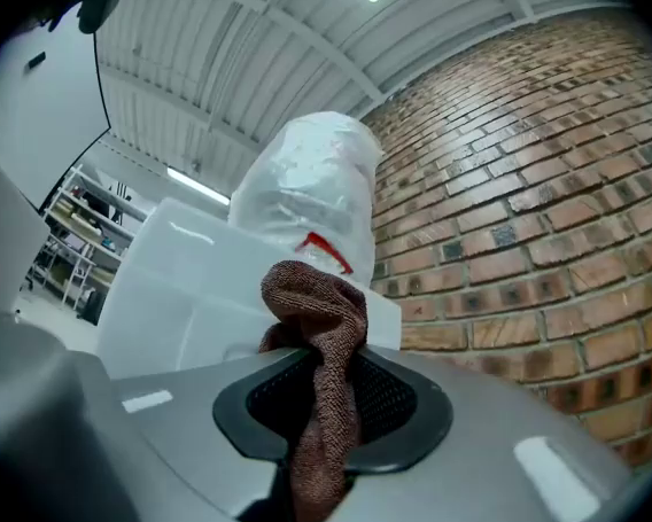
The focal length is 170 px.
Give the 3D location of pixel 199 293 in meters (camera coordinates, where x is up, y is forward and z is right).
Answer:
(-0.019, 0.087, -0.073)

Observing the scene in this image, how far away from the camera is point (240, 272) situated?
106 millimetres

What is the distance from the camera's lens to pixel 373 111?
1108mm

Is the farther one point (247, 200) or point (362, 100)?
point (362, 100)

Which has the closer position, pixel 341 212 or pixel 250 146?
pixel 341 212

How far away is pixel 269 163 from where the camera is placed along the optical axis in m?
0.246

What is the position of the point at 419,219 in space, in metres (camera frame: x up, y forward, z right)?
(0.113, 0.430, 0.255)

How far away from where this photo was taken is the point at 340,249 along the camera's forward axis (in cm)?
22.9

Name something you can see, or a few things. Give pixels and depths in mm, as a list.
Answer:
- cloth (320,314): 98 mm

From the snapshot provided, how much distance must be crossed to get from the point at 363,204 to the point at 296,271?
20.2 cm

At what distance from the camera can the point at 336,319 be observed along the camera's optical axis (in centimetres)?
9.7

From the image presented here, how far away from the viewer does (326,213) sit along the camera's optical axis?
21.8 cm

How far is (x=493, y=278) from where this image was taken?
0.241 meters

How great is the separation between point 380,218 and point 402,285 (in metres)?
0.257

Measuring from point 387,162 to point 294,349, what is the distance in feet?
2.597

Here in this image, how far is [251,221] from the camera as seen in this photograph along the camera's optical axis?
0.708 ft

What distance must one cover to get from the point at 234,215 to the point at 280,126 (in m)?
2.295

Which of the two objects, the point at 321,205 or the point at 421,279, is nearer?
the point at 321,205
